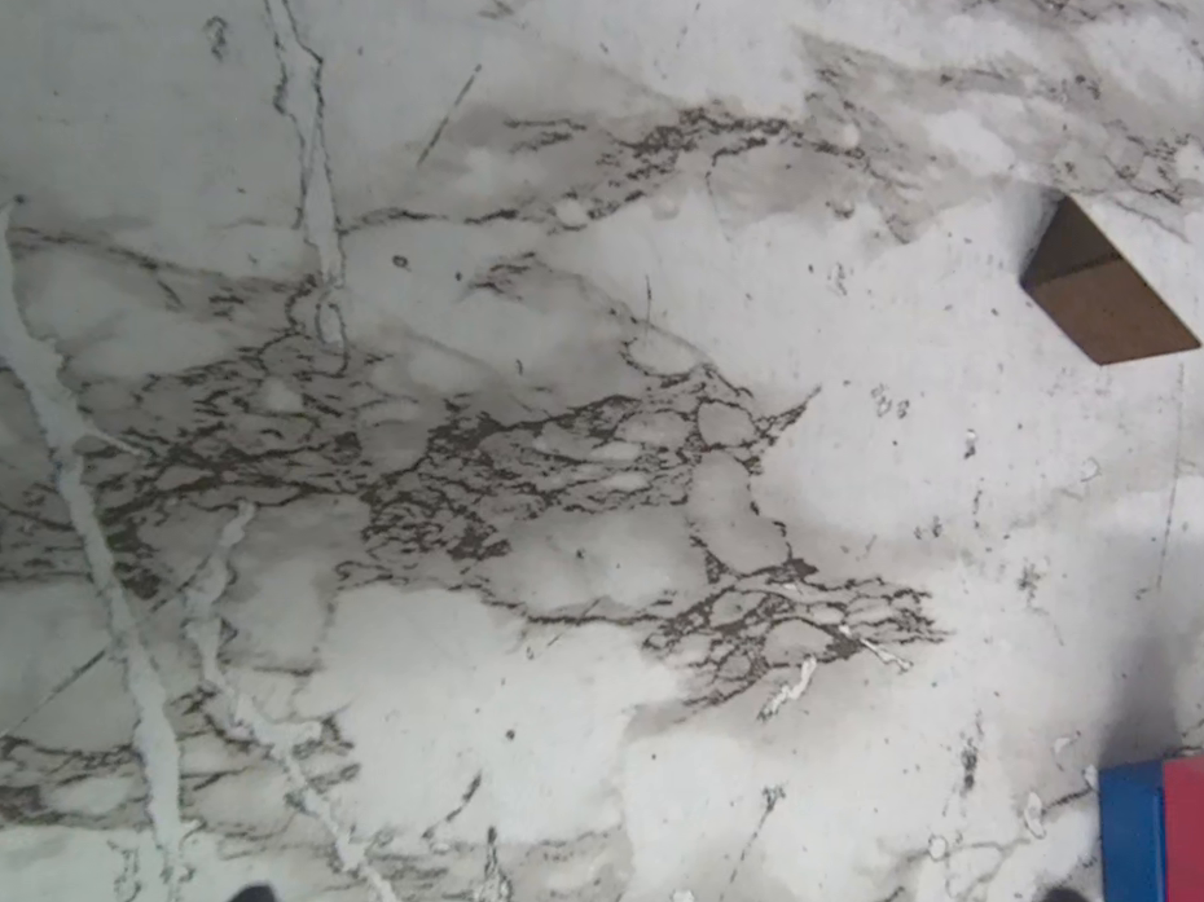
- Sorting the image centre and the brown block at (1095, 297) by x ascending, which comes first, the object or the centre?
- the centre
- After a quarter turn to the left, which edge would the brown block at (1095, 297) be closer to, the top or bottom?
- top
